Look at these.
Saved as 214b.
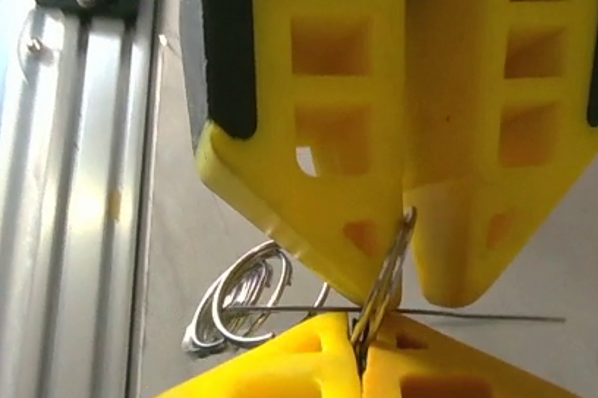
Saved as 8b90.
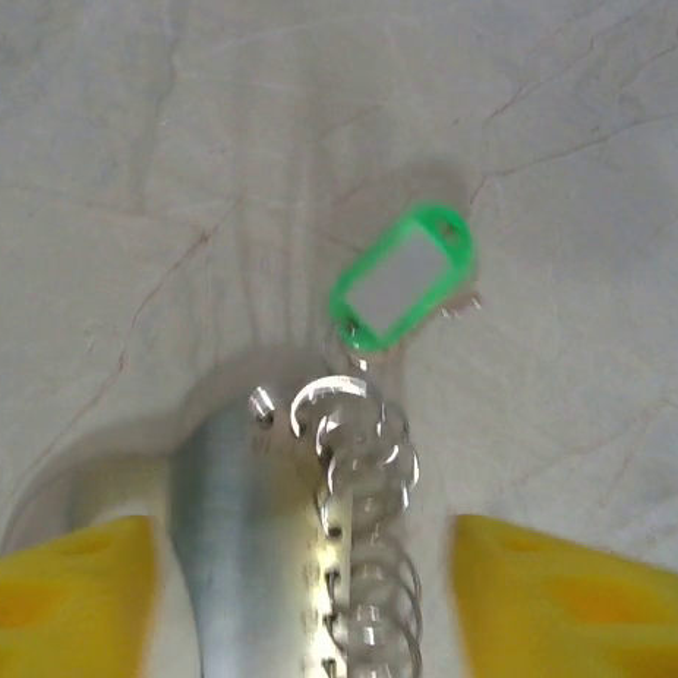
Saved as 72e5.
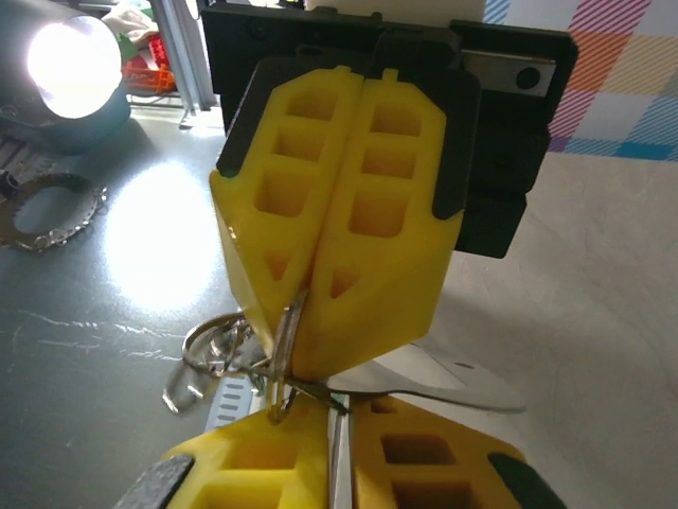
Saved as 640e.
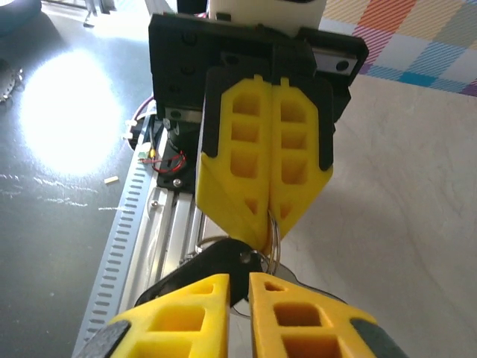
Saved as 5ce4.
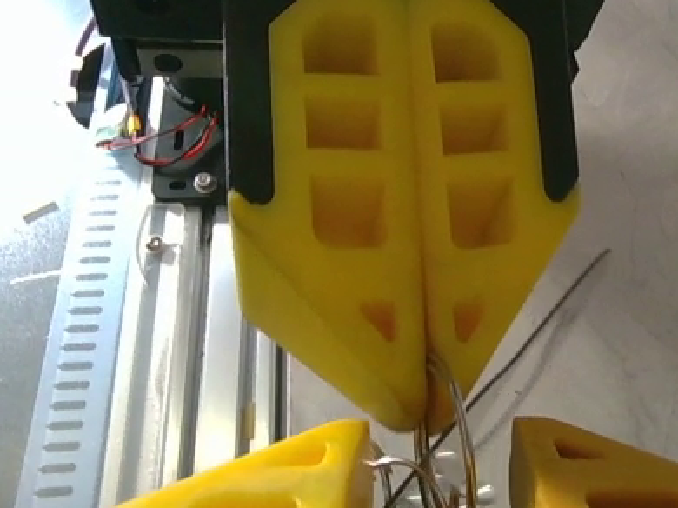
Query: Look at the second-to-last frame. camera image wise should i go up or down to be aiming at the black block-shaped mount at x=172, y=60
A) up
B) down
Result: A
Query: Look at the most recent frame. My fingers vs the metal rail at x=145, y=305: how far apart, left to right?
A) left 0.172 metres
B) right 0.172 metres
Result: A
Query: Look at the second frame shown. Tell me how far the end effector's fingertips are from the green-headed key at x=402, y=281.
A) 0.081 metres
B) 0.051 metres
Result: A
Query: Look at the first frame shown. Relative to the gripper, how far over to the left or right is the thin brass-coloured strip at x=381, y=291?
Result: right 0.003 metres
